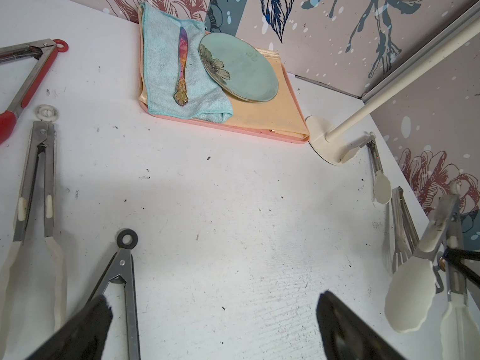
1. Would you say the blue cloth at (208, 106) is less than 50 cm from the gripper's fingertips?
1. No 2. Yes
2
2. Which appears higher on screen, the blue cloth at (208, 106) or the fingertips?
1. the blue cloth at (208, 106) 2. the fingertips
1
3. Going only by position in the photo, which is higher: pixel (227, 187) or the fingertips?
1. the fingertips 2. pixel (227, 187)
2
